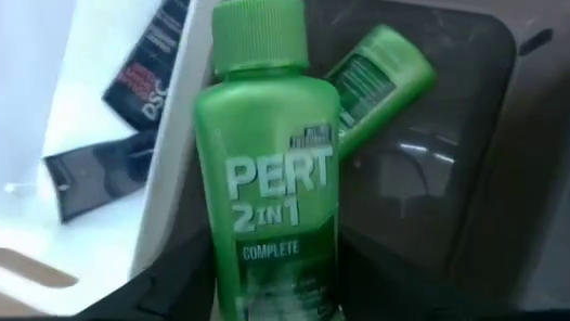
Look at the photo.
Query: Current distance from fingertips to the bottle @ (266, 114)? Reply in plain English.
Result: From the end effector fingertips to the bottle @ (266, 114) it is 1.9 in.
